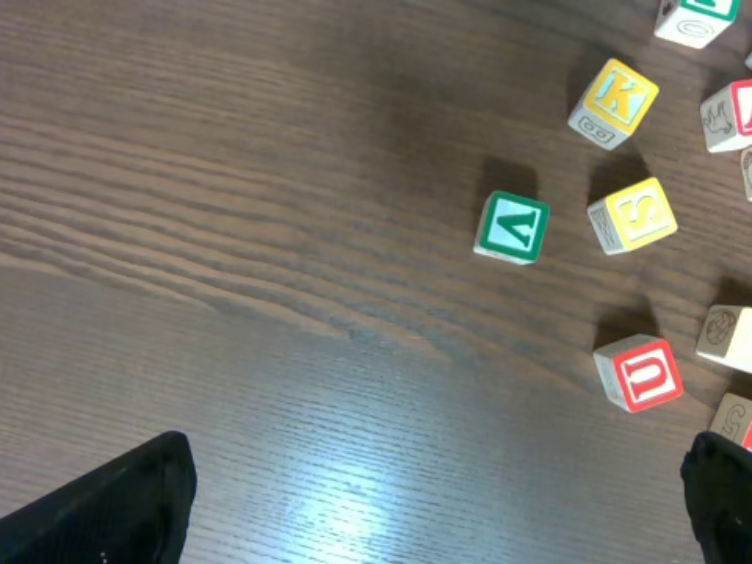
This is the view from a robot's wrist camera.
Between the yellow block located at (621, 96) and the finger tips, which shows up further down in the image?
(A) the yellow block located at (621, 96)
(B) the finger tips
(B)
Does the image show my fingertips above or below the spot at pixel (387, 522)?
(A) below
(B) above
(B)
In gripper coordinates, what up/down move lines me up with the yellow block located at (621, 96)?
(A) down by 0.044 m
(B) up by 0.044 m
(B)
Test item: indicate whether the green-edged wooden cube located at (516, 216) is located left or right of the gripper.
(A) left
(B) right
(B)
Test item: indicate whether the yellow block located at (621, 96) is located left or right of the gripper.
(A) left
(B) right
(B)
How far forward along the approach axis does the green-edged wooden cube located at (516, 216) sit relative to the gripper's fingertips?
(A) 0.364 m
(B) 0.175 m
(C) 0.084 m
(B)
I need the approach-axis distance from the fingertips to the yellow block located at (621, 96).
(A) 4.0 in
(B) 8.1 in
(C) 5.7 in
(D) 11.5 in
(B)
